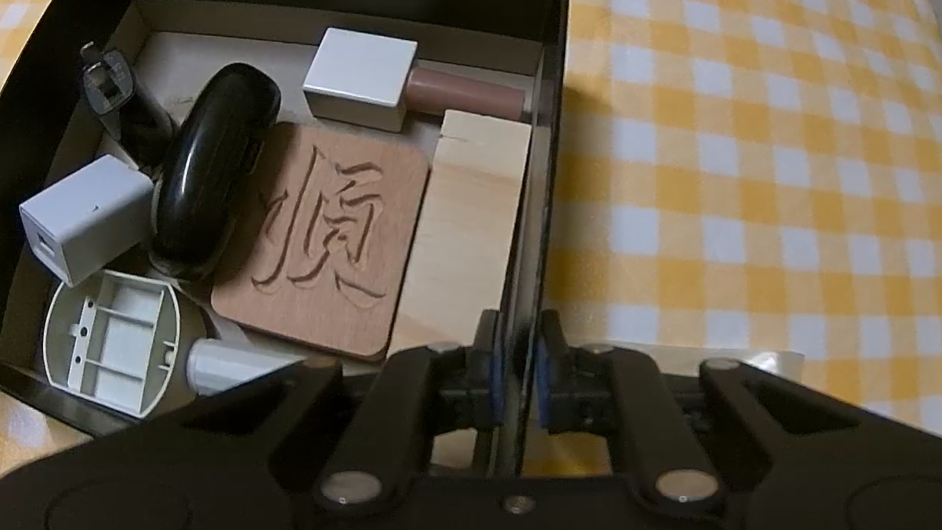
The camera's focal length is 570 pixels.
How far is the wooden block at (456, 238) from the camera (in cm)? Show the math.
Physical size ~ 3.3 cm
Opposite edges: (417, 230), (509, 249)
Size in the image = sqrt((509 - 417)**2 + (249 - 230)**2) = 94 px
Depth = focal length * physical size / size in the image = 570 * 3.3 / 94 = 20.0 cm
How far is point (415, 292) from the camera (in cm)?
18.5
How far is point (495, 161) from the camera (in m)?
0.211
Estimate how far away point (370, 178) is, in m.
0.200
